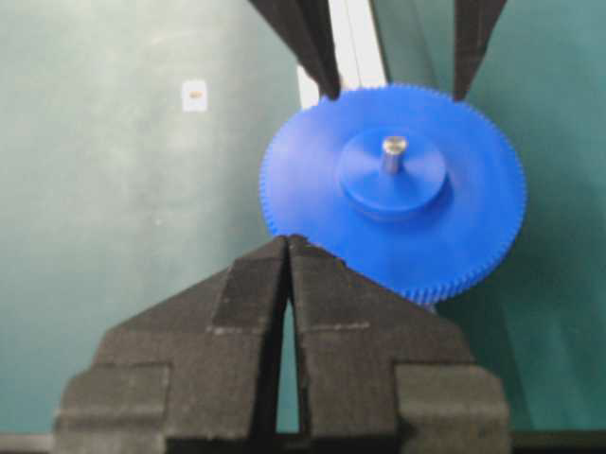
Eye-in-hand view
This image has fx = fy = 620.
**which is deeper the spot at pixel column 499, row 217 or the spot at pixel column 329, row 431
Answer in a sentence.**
Seen from the camera, of the spot at pixel column 499, row 217 and the spot at pixel column 329, row 431 the further one is the spot at pixel column 499, row 217.

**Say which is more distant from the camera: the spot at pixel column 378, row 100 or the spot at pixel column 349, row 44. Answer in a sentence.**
Comparing the spot at pixel column 349, row 44 and the spot at pixel column 378, row 100, the more distant object is the spot at pixel column 349, row 44.

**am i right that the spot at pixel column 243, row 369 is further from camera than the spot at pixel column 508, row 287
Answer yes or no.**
no

